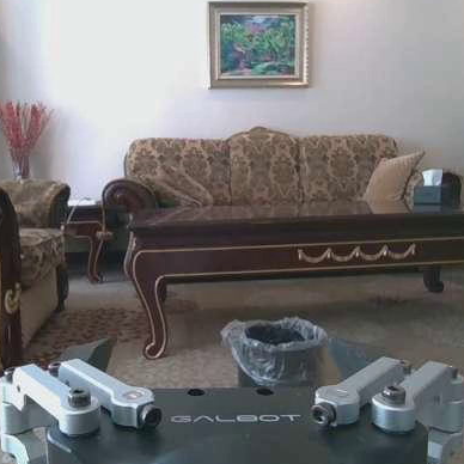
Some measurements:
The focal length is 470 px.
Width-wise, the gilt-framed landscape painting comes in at 0.79 meters.
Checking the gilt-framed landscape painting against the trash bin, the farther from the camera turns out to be the gilt-framed landscape painting.
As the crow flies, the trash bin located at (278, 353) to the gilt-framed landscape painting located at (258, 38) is 3.23 meters.
